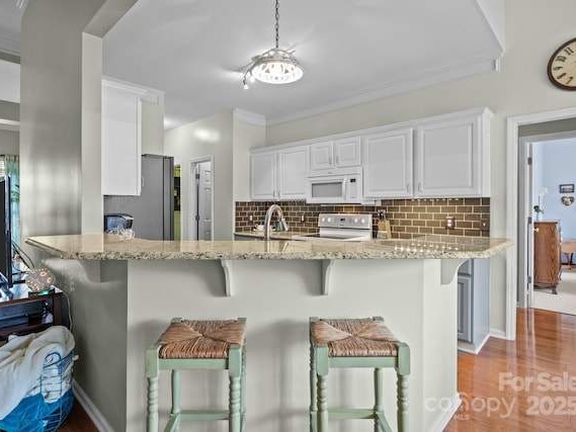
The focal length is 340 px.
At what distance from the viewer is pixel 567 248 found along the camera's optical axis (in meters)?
6.33

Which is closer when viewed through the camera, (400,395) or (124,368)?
(400,395)

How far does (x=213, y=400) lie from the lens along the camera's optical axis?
1.61 metres

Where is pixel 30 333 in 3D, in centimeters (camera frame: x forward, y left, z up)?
(216, 164, -75)

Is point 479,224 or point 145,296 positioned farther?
point 479,224

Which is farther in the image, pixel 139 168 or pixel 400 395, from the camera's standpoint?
pixel 139 168

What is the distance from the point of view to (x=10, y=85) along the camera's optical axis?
3915 millimetres

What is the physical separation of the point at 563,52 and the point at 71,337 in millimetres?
4262

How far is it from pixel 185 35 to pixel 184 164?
10.0 feet

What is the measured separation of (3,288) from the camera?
237cm

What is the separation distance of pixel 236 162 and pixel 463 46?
3021 mm

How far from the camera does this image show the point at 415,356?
5.53ft

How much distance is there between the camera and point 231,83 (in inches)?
152

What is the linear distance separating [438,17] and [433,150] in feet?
3.67

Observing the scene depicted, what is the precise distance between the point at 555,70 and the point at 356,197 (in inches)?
79.3

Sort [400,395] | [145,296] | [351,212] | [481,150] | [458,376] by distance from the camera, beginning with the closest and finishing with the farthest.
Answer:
[400,395]
[145,296]
[458,376]
[481,150]
[351,212]

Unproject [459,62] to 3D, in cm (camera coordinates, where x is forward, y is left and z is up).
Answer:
(331, -162, 146)

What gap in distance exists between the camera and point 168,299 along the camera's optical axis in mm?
1599

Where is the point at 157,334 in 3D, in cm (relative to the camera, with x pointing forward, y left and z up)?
(160, 61, -56)

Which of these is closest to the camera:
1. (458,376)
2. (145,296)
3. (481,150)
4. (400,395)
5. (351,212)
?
(400,395)

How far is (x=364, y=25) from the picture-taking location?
2.65 meters

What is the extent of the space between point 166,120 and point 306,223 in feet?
9.23

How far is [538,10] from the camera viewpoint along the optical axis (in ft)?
10.0
